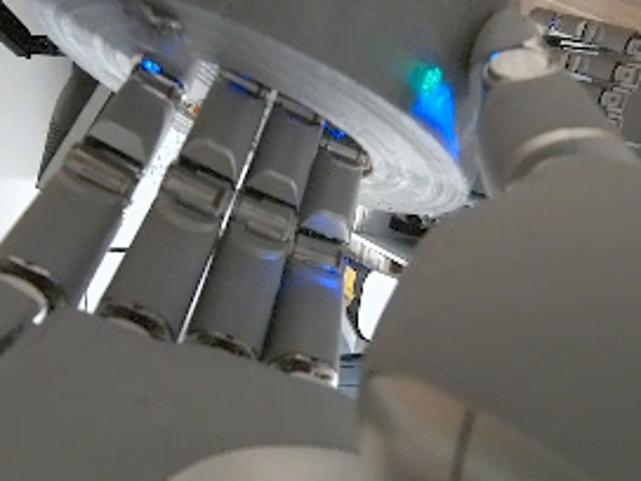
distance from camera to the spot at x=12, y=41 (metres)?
0.871 m
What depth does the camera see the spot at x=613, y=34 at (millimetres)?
443 mm
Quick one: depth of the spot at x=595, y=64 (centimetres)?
45.4 cm
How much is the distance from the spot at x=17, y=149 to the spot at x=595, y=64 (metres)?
2.315 m
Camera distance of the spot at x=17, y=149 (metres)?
2.184 m
